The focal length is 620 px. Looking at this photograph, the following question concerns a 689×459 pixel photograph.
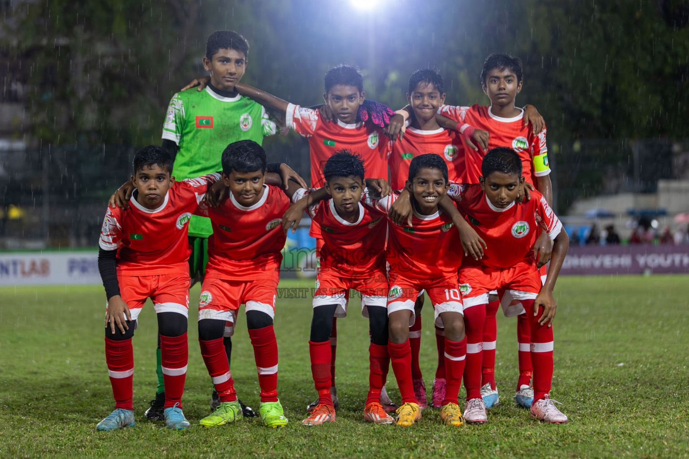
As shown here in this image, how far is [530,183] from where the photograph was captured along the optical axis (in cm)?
442

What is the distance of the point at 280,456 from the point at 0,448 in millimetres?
1498

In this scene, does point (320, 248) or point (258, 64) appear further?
point (258, 64)

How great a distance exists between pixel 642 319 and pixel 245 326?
5278 mm

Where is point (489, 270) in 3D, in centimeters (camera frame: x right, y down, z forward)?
(93, 26, 398)

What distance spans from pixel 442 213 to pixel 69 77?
18455 mm

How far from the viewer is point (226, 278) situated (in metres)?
3.95

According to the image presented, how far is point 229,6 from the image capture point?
2000cm

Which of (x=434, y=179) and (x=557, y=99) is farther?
(x=557, y=99)

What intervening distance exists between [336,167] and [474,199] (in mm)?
917

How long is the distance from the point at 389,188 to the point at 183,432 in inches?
76.3

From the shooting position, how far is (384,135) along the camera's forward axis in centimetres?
450

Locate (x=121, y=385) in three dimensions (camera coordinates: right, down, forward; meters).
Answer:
(-1.34, 0.94, 3.76)

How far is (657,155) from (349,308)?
38.1 feet

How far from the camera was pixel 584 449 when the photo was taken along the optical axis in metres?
2.98

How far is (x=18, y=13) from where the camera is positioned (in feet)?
63.7

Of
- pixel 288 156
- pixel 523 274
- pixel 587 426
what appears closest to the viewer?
pixel 587 426

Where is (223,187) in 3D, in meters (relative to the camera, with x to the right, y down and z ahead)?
(-0.77, -0.27, 3.97)

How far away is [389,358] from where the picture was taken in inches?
154

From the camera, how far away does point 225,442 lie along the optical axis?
3305 mm

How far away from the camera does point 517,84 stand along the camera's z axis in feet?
14.7

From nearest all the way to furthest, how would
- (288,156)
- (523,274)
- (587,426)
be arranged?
(587,426), (523,274), (288,156)
